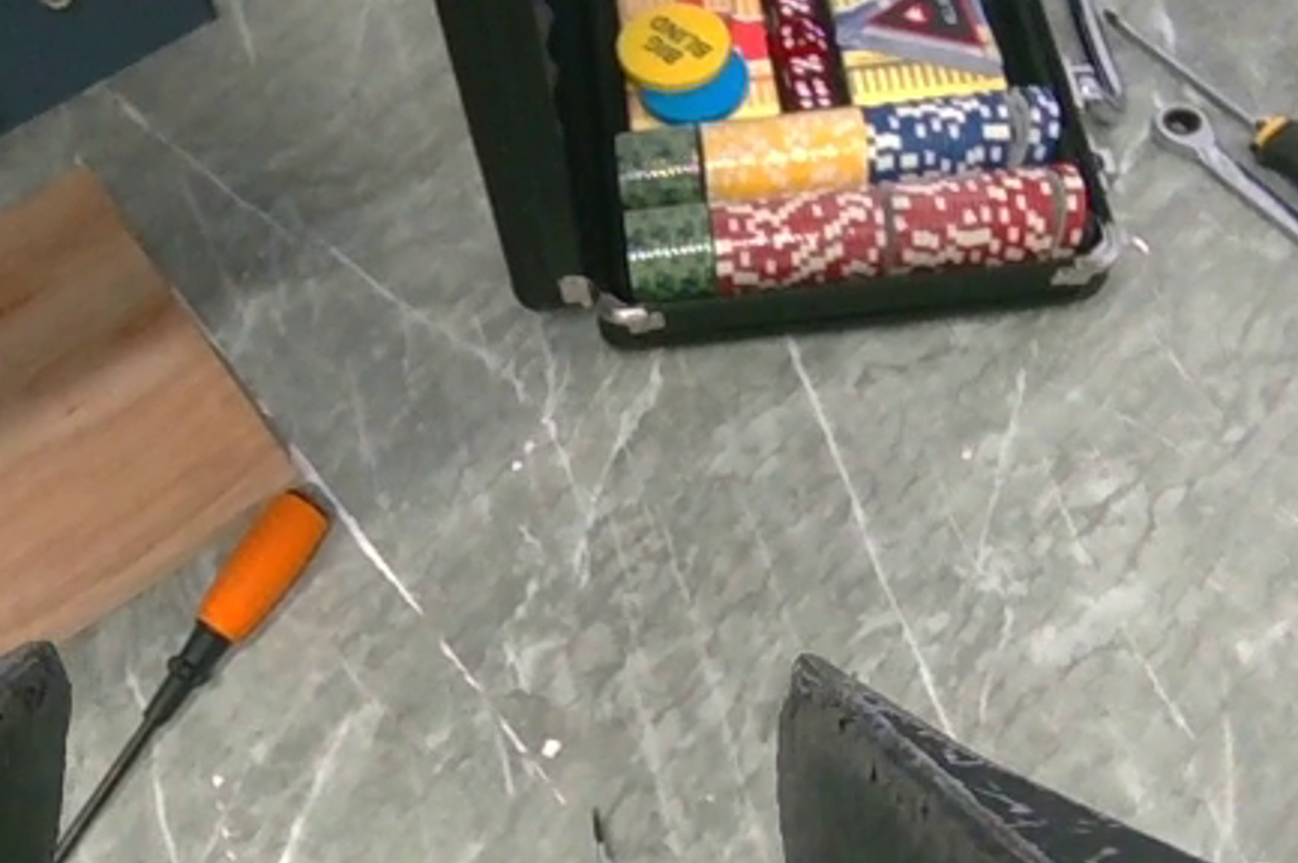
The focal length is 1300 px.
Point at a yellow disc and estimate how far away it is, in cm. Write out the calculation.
Pixel: (678, 49)
Endpoints: (619, 47), (729, 47)
Apparent span = 729 - 619 = 110 px
Physical span ~ 4.9 cm
Depth = focal length * physical span / apparent span = 1300 * 4.9 / 110 = 57.9 cm
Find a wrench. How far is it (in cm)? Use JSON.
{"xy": [1182, 127], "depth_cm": 56.7}
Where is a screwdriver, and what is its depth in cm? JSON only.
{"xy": [262, 567], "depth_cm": 51.0}
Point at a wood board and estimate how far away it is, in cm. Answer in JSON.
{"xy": [16, 397], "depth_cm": 57.6}
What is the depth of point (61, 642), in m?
0.528
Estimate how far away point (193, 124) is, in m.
0.655
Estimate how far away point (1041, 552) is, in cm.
49.0
